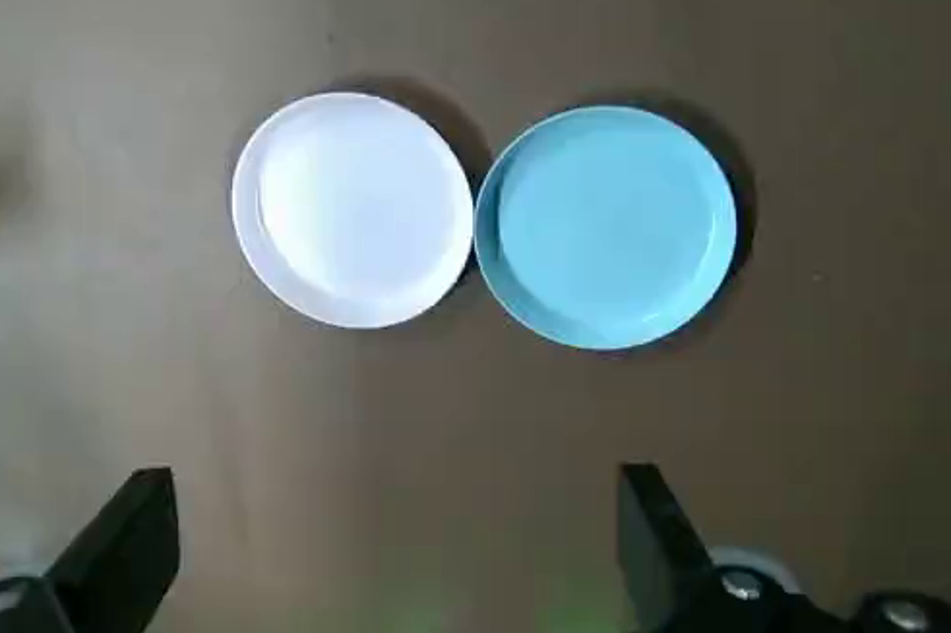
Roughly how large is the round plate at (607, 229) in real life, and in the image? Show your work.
True size ≈ 18.2 cm
Edge pixels: (477, 228), (735, 228)
Apparent size = 735 - 477 = 258 px
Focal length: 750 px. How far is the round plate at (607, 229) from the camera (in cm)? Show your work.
Depth = focal length * true size / apparent size = 750 * 18.2 / 258 = 52.9 cm
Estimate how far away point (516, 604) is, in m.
0.669
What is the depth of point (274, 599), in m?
0.709
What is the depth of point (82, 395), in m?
0.668
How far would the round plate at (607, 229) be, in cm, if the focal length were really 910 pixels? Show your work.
Depth = focal length * true size / apparent size = 910 * 18.2 / 258 = 64.2 cm
